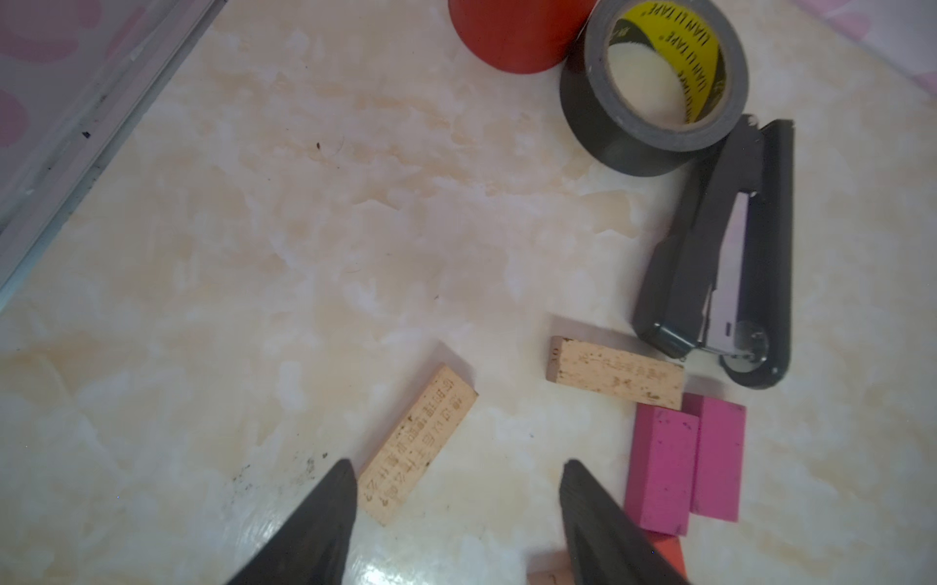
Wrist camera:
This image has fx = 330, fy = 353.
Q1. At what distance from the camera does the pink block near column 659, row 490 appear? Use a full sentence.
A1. The pink block near column 659, row 490 appears at a camera distance of 17.7 cm.

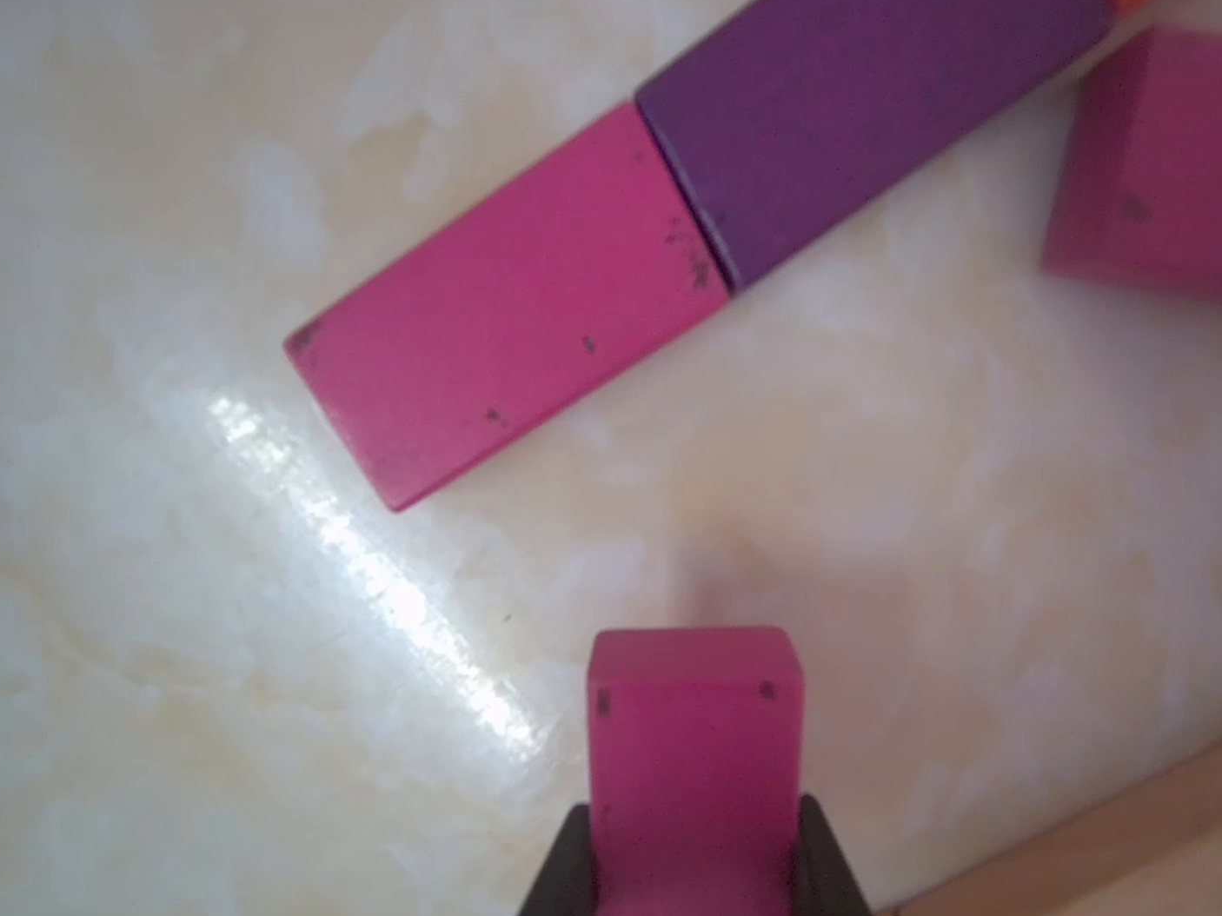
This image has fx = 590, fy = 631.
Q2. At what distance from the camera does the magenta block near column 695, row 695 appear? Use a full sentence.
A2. The magenta block near column 695, row 695 appears at a camera distance of 7.6 cm.

